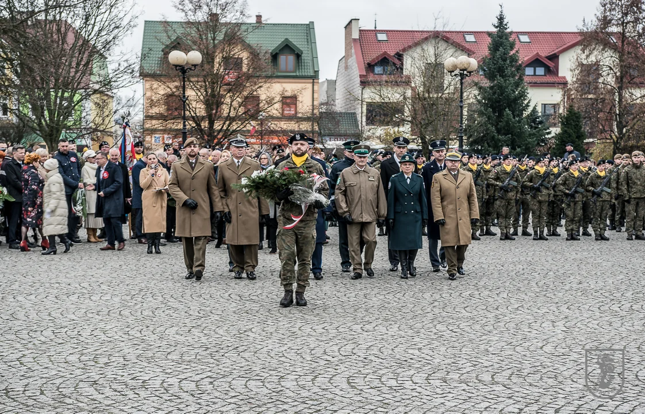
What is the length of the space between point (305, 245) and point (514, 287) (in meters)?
3.36

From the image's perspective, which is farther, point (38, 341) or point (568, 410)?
point (38, 341)

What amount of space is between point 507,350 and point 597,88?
130ft

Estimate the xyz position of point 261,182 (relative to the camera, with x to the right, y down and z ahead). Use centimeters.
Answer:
(-76, -31, 992)

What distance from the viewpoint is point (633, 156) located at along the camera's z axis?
800 inches

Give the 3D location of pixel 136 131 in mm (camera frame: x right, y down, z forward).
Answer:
(-11594, -4713, 49312)

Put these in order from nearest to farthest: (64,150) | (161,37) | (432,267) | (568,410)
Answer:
(568,410) < (432,267) < (64,150) < (161,37)

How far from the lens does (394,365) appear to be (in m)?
6.88

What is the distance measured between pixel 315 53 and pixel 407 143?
47876 millimetres

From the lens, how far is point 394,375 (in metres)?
6.53

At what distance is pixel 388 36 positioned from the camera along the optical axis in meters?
63.7

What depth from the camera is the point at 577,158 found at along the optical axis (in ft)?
72.0

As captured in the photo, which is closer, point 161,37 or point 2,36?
point 2,36

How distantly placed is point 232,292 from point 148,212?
5.75 metres

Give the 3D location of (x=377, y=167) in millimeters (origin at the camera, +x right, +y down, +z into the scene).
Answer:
(1282, -933, 18469)

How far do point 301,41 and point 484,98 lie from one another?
84.8ft

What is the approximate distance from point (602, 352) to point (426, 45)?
122 ft

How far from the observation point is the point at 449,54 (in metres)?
48.6

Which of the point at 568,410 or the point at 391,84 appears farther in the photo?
the point at 391,84

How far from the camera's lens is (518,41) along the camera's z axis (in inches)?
2371

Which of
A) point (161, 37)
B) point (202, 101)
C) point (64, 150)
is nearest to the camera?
point (64, 150)

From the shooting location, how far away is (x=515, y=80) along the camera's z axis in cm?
3859

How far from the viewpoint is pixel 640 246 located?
1773 centimetres
